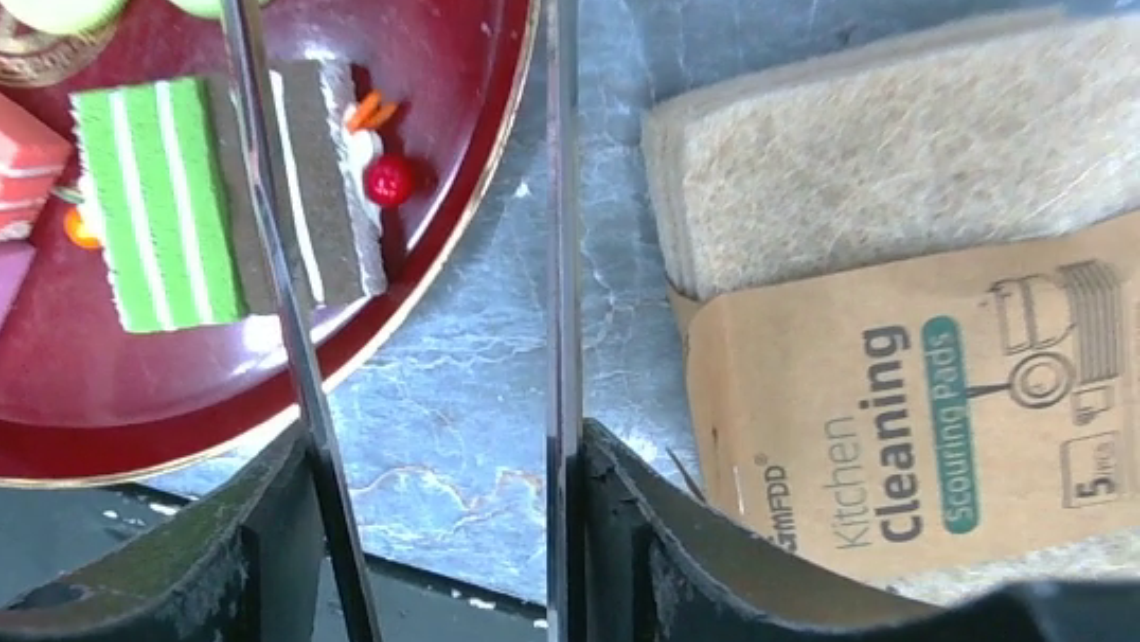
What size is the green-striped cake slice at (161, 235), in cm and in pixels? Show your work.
Real size ≈ 6.2 cm
Edge pixels: (137, 88), (177, 326)
Size in pixels = √((177 − 137)² + (326 − 88)²) = 241 px
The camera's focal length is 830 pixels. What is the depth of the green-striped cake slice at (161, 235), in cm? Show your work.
Distance from the camera = focal length × real size / size in pixels = 830 × 6.2 / 241 = 21.4 cm
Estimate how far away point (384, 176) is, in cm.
21.7
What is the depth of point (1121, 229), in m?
0.17
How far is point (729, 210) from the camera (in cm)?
18.3
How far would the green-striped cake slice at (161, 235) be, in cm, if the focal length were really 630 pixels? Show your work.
Distance from the camera = focal length × real size / size in pixels = 630 × 6.2 / 241 = 16.2 cm
